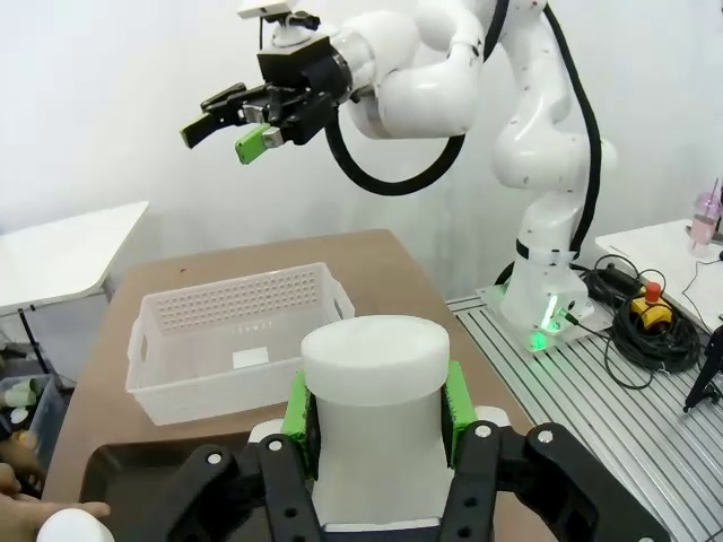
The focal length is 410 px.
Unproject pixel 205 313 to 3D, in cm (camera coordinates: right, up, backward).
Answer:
(-23.7, -5.6, -59.0)

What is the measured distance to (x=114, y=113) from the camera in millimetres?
1089

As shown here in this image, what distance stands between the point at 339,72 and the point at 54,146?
4.104 feet

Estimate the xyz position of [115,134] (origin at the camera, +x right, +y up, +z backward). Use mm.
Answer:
(-808, 468, -1124)

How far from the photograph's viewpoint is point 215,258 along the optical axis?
0.813 m

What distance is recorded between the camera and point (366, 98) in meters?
0.490

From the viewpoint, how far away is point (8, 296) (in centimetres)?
71.0

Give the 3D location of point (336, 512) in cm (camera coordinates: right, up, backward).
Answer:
(-0.9, -8.5, -13.2)

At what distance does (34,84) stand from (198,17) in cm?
63.0

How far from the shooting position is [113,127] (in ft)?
3.636

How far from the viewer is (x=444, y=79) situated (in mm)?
450

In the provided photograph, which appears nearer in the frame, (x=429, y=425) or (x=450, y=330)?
(x=429, y=425)

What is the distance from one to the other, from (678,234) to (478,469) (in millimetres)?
1413

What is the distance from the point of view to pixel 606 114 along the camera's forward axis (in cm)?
143.2

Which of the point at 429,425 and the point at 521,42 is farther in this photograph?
the point at 521,42

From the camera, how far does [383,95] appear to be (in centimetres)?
47.5

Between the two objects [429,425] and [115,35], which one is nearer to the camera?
[429,425]

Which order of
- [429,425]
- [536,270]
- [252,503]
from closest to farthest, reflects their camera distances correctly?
[252,503] < [429,425] < [536,270]

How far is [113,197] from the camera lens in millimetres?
1221

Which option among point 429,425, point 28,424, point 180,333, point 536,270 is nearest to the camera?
point 429,425

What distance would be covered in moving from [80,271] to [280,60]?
0.758 m

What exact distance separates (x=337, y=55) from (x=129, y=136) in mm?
1065

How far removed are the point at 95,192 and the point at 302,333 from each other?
1092mm
